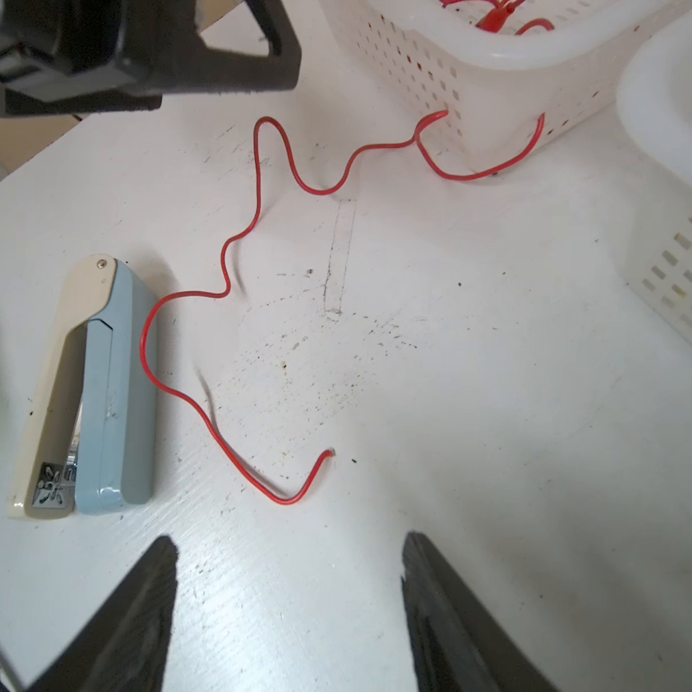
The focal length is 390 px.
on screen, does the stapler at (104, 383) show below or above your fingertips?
In the 2D image, the stapler at (104, 383) is above the fingertips.
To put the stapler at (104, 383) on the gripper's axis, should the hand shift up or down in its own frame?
Move down.
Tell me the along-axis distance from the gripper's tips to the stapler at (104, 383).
Roughly 0.128 m ahead of the tips.
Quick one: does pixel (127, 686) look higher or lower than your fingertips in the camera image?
In the camera image, pixel (127, 686) appears lower than the fingertips.
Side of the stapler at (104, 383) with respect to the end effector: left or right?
Pretty sure it's left.
